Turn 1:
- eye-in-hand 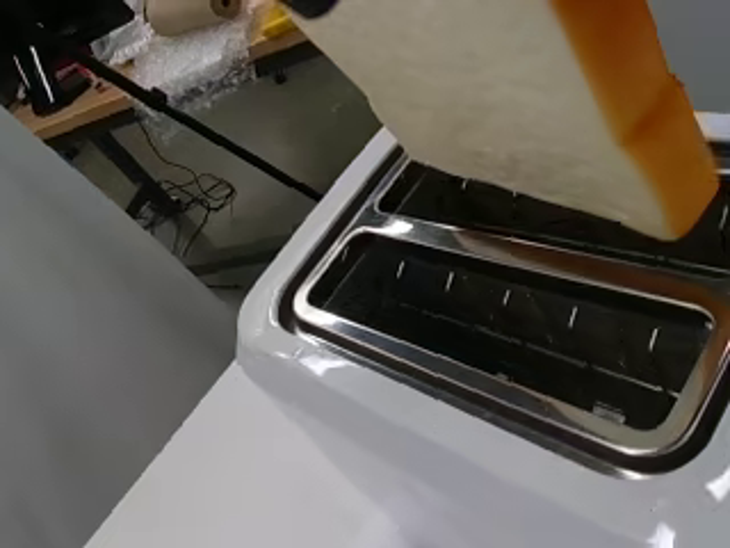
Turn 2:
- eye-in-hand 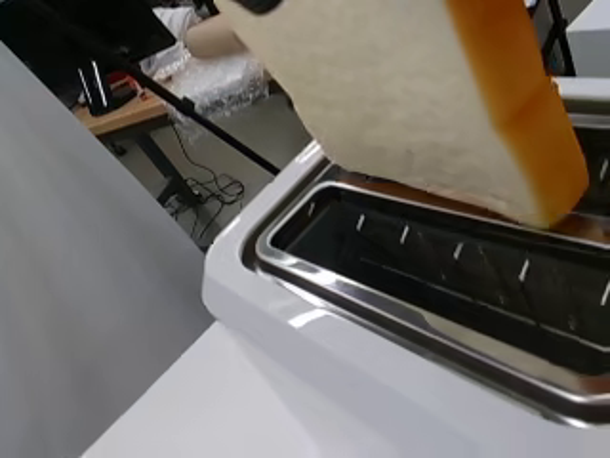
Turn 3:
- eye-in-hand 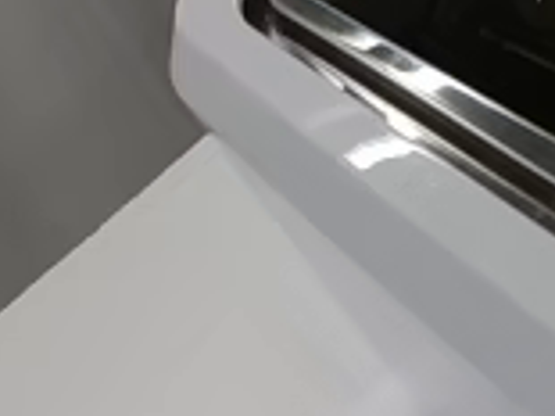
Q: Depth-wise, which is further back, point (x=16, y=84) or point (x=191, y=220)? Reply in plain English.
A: Point (x=16, y=84) is further.
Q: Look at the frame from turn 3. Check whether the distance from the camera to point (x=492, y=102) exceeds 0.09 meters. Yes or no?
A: yes
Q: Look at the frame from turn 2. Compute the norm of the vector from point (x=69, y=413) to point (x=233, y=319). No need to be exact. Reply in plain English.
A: Estimated: 1.1 meters.
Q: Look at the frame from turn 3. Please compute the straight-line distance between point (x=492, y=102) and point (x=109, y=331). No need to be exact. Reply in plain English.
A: Around 0.4 meters.
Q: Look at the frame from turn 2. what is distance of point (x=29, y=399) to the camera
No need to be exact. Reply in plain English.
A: Its depth is about 1.1 meters.
